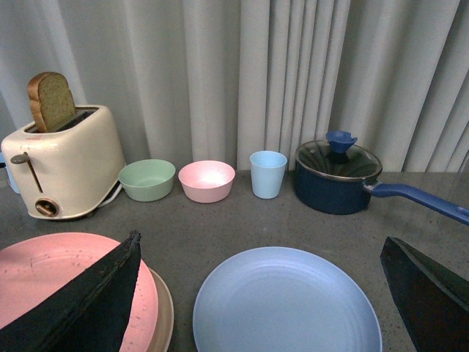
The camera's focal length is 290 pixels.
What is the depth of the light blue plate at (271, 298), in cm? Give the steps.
Actual size ~ 22.1 cm
Opposite edges: (196, 299), (367, 299)
Apparent size = 367 - 196 = 171 px
Distance = focal length * actual size / apparent size = 290 * 22.1 / 171 = 37.5 cm
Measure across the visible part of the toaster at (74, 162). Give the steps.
Actual size ~ 20.9 cm
Opposite edges: (17, 184), (120, 146)
Apparent size = sqrt((120 - 17)**2 + (184 - 146)**2) = 110 px
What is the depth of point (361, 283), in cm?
43.3
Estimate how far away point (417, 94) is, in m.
0.608
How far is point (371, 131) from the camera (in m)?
0.689
